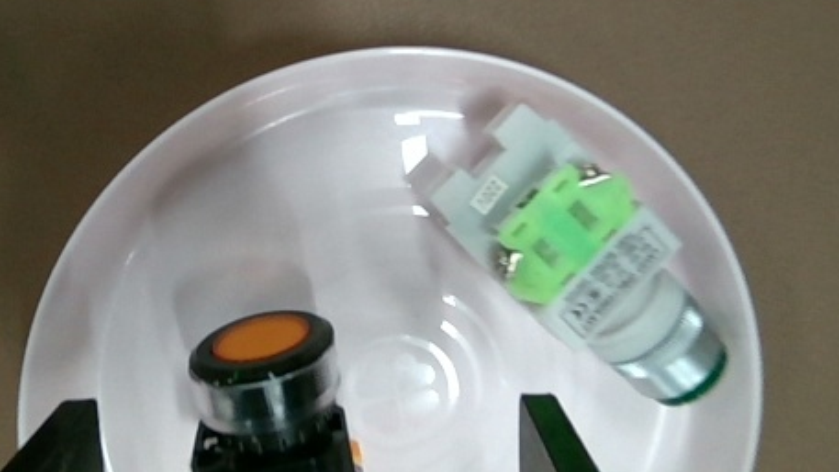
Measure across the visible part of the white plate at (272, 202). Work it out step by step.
Physical size ≈ 17.3 cm
Opposite edges: (35, 318), (753, 318)
Size in pixels = 753 − 35 = 718 px
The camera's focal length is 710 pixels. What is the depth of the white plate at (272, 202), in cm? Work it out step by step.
Distance = focal length × physical size ÷ size in pixels = 710 × 17.3 ÷ 718 = 17.1 cm
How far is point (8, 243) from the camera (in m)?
0.176
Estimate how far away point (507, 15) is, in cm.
18.3
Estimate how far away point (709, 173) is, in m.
0.194
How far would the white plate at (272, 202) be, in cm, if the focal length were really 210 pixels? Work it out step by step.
Distance = focal length × physical size ÷ size in pixels = 210 × 17.3 ÷ 718 = 5.1 cm
